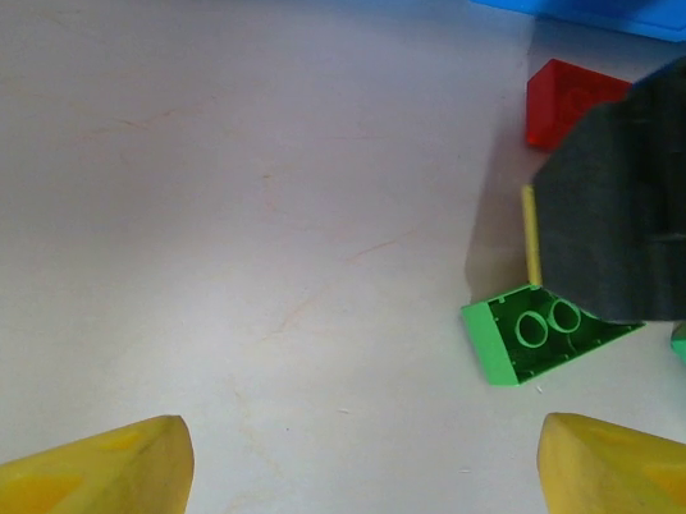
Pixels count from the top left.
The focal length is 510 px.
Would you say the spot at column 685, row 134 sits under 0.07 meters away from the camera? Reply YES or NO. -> NO
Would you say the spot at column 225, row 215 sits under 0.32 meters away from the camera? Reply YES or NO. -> YES
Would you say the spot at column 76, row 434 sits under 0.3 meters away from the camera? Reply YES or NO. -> YES
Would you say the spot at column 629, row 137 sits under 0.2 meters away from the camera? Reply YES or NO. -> YES
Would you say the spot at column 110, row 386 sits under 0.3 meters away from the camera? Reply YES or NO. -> YES
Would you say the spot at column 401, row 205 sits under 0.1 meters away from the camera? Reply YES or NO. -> NO
